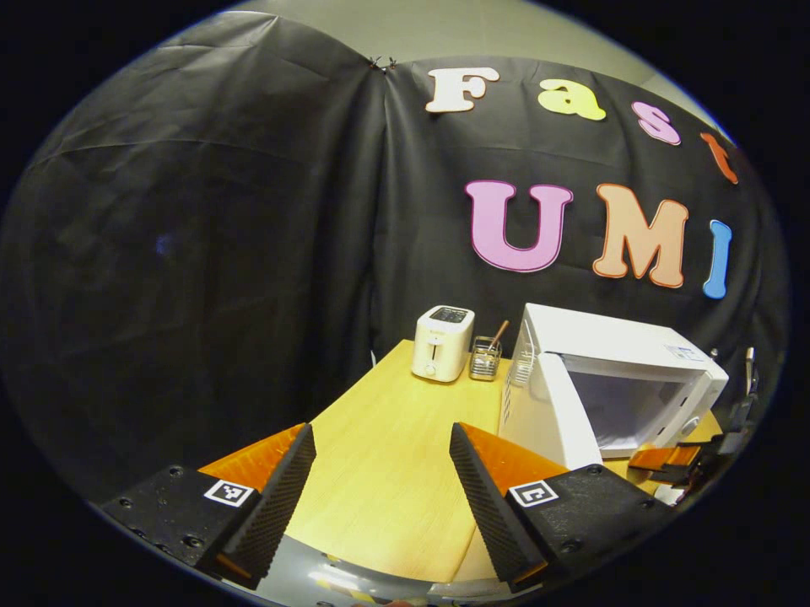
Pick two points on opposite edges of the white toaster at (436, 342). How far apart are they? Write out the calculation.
True span ≈ 12.9 cm
Edges: (415, 338), (468, 348)
Span in pixels = √((468 - 415)² + (348 - 338)²) = 54 px
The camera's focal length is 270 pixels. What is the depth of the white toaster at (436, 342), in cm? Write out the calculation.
Distance = focal length · true span / span in pixels = 270 · 12.9 / 54 = 64.5 cm
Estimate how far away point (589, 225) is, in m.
0.55
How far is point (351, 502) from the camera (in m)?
0.28
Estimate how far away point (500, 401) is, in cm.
54.2
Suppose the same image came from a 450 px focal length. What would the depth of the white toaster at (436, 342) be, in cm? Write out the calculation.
Distance = focal length · true span / span in pixels = 450 · 12.9 / 54 = 107.5 cm
